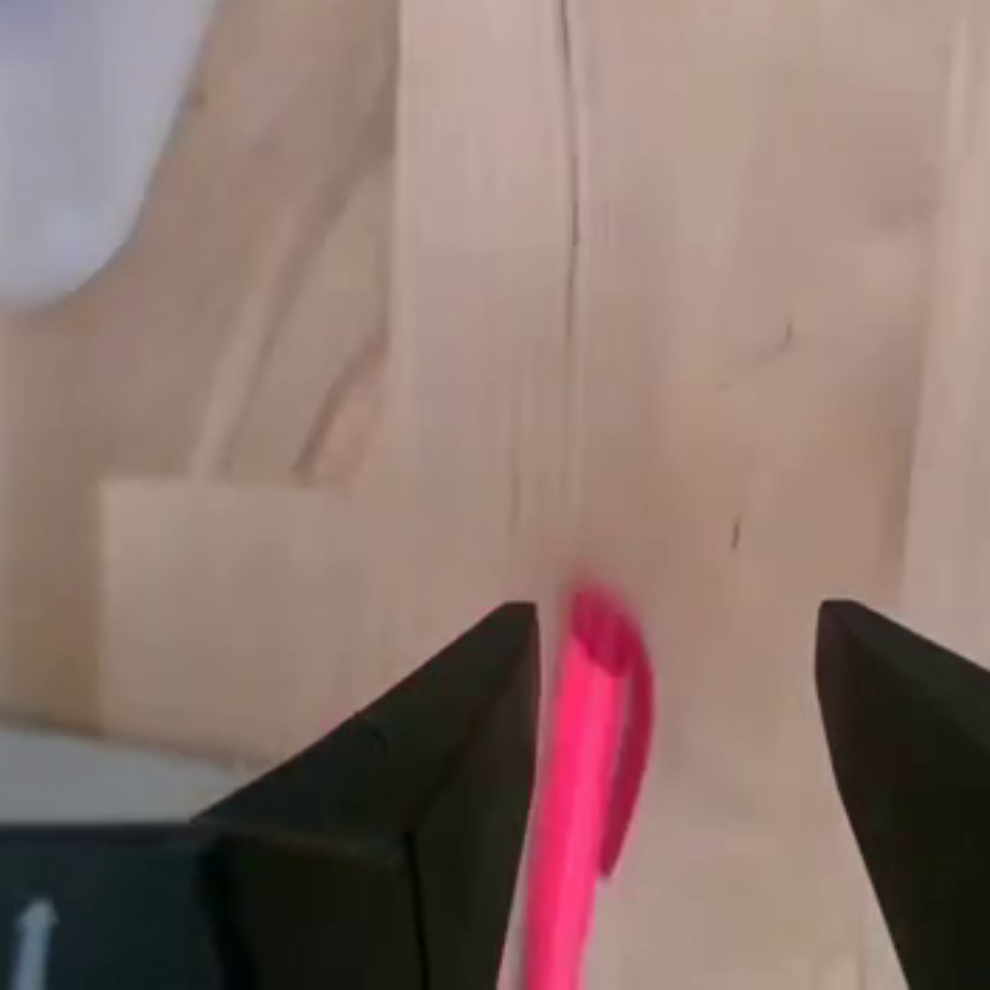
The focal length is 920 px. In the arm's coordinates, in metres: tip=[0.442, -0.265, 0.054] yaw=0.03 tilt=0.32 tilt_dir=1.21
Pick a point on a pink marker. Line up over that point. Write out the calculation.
Pink marker: at (590, 737)
Where the gripper would land: (623, 582)
Error right in the picture ≈ -0.007 m
Error up in the picture ≈ -0.027 m
Picture right, in the arm's axes = (cos(yaw), sin(yaw)) = (cos(0.03), sin(0.03)) = (1.000, 0.030)
Picture up, in the arm's axes = (-sin(yaw), cos(yaw)) = (-0.030, 1.000)
Move = error right · picture right + error up · picture up = -0.007 · (1.000, 0.030) + (-0.027) · (-0.030, 1.000) = (-0.006, -0.027) m
Target = tip + move = (0.442, -0.265) + (-0.006, -0.027) = (0.436, -0.292) m
Distance to move = √((-0.006)² + (-0.027)²) = 0.028 m
Already lined up (within 0.02 m)? 0.028 ≥ 0.02, so no
